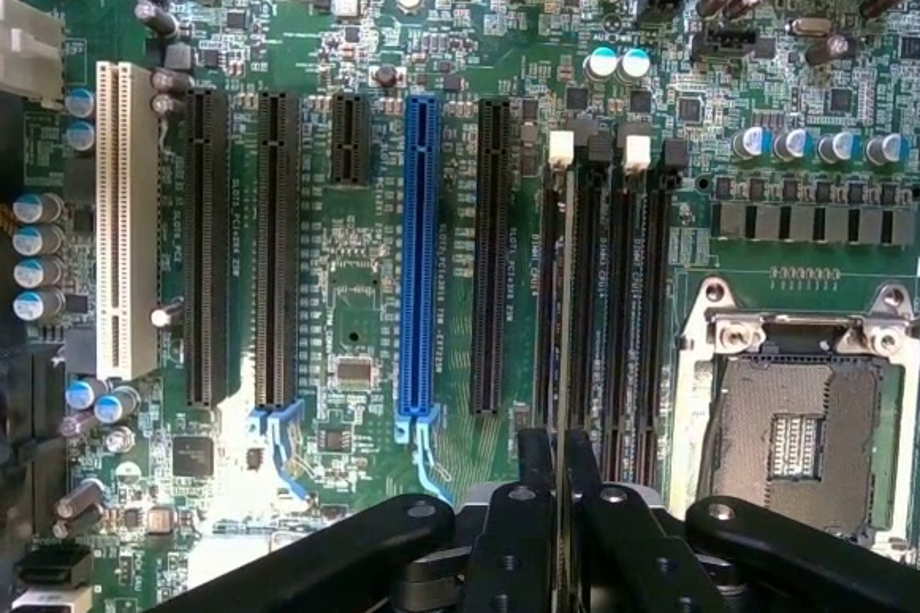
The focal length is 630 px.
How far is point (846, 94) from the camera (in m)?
0.184
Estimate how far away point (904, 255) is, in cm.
18.9
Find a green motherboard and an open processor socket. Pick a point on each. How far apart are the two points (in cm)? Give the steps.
Green motherboard: pixel (366, 303), depth ~ 18.5 cm
Open processor socket: pixel (800, 444), depth ~ 19.0 cm
Gap across the image ~ 13.9 cm
Depth gap = 19.0 - 18.5 = 0.5 cm
Total distance = sqrt(gap across the image**2 + depth gap**2) = sqrt(13.9**2 + 0.5**2) = 13.9 cm
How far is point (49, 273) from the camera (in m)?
0.175
